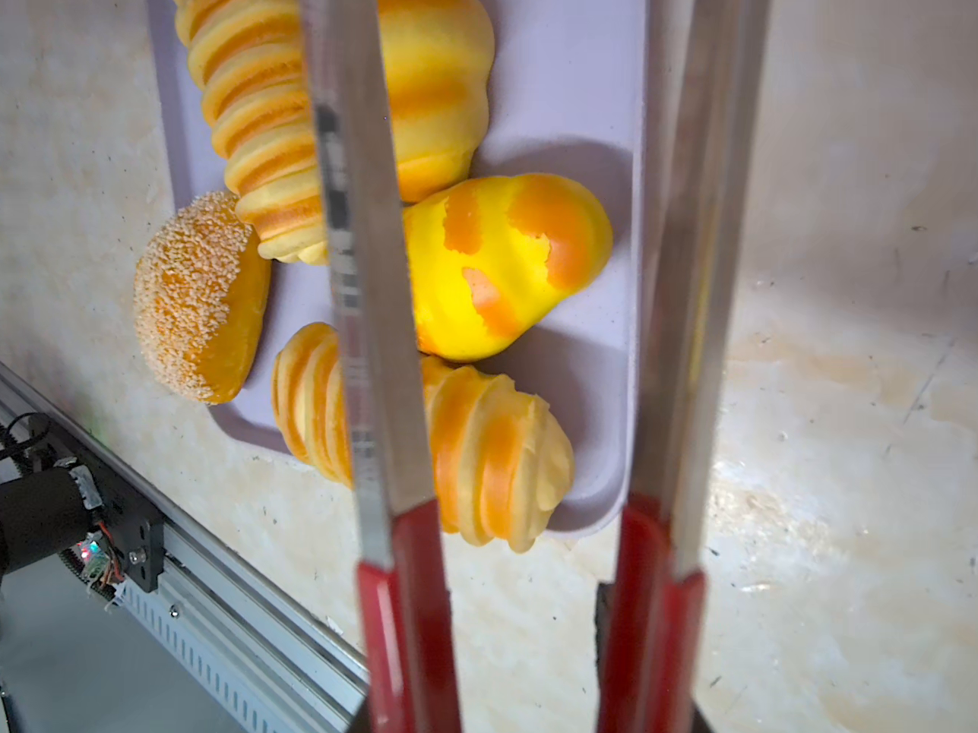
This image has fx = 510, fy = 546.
> To end up at the yellow bread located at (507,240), should the yellow bun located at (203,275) be nudged left or right?
right
> Using the yellow bun as the baseline, is the yellow bread farther from the camera or closer to it?
closer
> Looking at the photo, should the gripper move up or down to increase its distance from the yellow bread?
down
